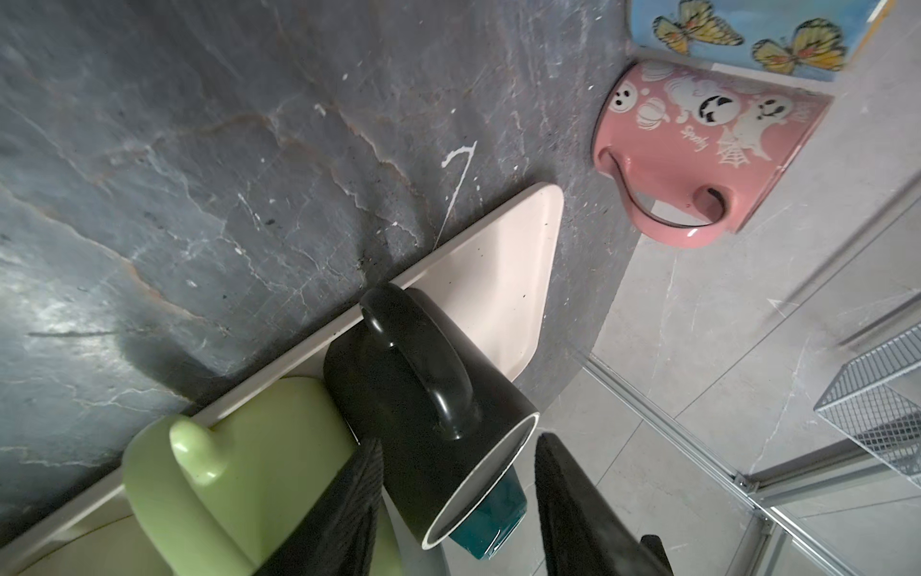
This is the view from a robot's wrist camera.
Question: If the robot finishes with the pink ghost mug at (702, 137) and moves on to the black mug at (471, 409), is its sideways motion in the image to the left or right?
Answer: left

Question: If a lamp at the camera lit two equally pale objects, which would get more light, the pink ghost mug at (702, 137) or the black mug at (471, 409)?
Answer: the black mug

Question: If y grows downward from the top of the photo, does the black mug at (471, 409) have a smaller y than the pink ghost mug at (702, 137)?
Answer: no

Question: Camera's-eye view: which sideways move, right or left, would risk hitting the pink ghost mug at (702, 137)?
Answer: right

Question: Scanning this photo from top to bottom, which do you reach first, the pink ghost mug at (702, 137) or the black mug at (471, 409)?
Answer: the pink ghost mug

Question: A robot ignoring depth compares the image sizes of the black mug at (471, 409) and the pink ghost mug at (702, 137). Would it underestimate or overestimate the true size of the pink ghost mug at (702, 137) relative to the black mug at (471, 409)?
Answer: underestimate

